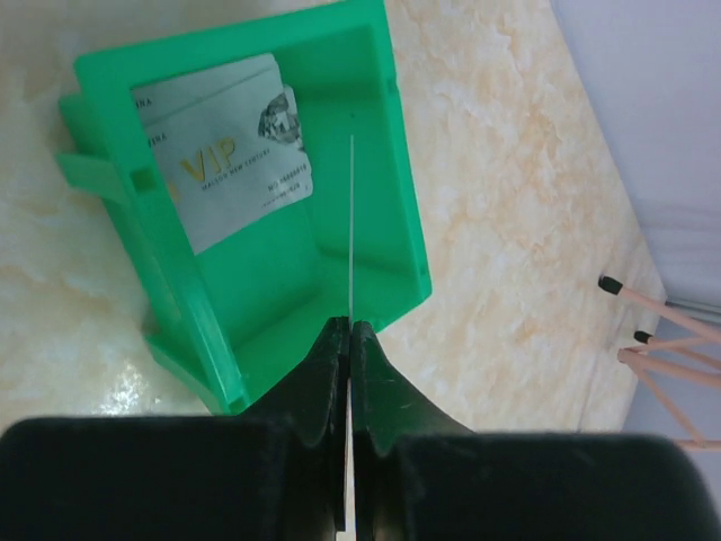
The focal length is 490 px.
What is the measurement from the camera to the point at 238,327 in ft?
0.862

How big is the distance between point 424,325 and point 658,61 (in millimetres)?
331

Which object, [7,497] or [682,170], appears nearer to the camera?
[7,497]

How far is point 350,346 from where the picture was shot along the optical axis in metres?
0.118

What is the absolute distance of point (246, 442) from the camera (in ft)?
0.107

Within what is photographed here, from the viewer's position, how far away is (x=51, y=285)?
0.198m

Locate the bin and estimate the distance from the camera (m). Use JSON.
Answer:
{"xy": [404, 203], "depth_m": 0.222}

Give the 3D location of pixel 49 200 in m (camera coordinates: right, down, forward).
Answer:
(-0.125, -0.028, 0.191)

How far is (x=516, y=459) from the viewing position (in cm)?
3.2

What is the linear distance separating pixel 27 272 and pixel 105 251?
0.100 feet

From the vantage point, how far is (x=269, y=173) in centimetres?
23.1

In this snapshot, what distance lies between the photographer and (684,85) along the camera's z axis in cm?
46.4

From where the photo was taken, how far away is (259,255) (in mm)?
261

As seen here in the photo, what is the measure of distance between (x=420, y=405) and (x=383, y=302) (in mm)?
177

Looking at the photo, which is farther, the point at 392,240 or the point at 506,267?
the point at 506,267

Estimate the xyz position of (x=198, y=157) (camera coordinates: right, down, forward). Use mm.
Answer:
(-69, -48, 204)

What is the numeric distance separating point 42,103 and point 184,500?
0.205 m

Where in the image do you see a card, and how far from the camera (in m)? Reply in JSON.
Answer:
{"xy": [353, 225], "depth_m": 0.250}
